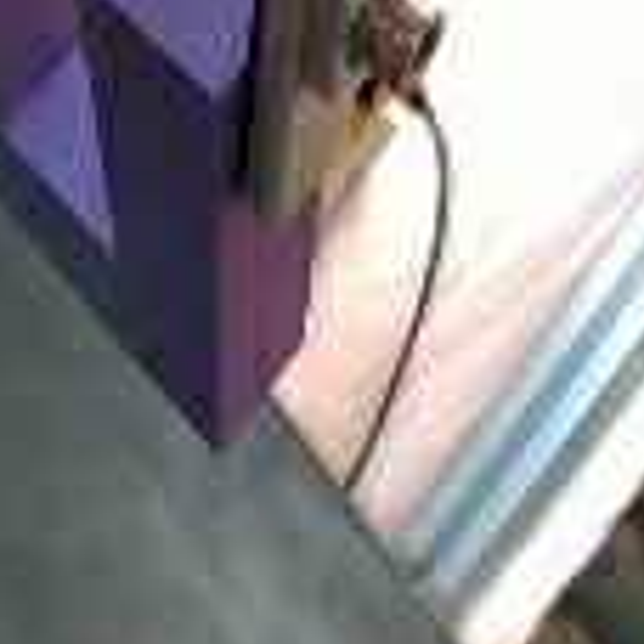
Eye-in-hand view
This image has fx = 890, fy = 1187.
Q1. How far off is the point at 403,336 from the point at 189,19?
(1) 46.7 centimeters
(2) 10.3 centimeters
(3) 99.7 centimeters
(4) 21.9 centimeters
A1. 1

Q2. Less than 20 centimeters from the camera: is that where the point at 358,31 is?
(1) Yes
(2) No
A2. 1

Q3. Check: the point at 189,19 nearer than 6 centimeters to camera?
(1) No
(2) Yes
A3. 1

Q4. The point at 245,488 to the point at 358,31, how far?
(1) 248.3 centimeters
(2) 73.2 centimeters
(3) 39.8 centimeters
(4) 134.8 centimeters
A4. 3

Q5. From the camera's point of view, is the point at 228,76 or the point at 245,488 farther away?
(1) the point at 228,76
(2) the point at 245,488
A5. 2

